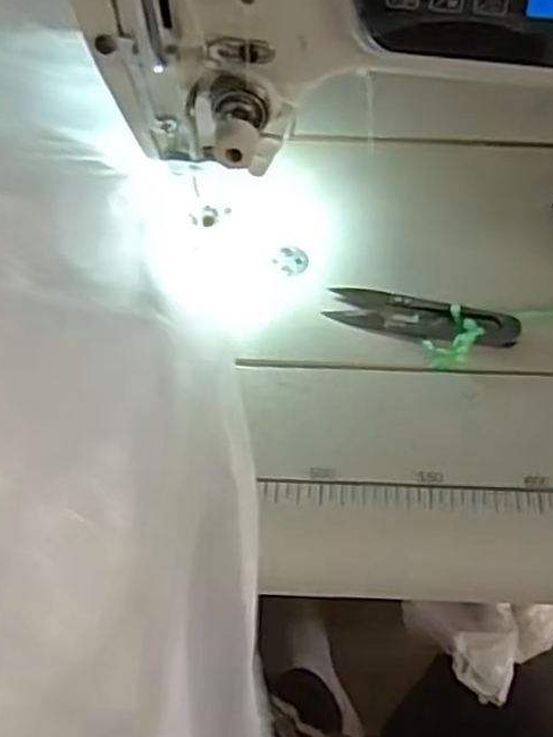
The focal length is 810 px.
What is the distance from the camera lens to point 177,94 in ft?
1.156

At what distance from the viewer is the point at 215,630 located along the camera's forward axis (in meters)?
0.322

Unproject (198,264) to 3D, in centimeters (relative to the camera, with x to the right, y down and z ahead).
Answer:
(-4.1, -5.5, 43.8)

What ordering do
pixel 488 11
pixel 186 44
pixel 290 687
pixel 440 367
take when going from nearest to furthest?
pixel 488 11 → pixel 186 44 → pixel 440 367 → pixel 290 687

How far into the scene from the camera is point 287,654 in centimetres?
82.5

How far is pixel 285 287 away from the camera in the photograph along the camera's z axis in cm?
43.8

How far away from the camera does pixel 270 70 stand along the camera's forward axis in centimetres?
33.2

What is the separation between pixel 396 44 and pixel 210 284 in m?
0.164

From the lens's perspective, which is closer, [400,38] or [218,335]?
[400,38]

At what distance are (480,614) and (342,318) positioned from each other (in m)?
0.221

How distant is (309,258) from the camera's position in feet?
1.489

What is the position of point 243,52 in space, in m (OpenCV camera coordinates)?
(-0.012, -0.123, 0.325)

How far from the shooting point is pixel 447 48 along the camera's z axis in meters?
0.309

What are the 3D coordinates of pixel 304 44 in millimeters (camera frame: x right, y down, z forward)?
(12, -125, 320)

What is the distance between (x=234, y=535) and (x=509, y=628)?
0.820ft

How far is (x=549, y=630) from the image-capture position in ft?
1.664

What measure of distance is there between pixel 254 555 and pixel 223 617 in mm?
30

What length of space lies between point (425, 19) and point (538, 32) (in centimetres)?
4.2

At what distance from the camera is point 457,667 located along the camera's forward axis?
500mm

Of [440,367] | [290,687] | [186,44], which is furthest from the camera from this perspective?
[290,687]

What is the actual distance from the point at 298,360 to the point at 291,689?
1.697 feet

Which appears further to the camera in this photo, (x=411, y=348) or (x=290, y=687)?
(x=290, y=687)

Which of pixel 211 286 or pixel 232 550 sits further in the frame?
pixel 211 286
